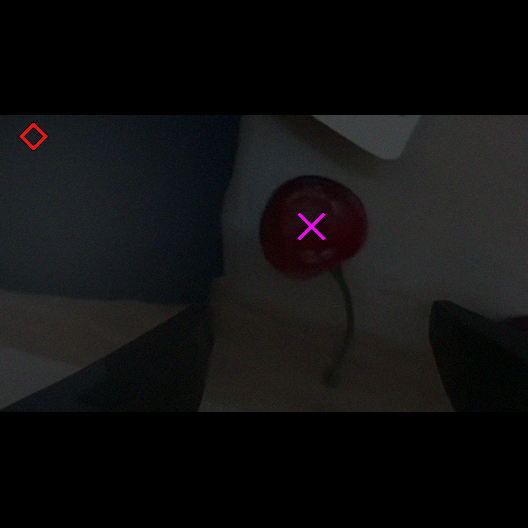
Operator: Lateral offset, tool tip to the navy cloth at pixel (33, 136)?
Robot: About 6.2 cm left.
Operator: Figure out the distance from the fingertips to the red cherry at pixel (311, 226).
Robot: It measures 2.9 cm.
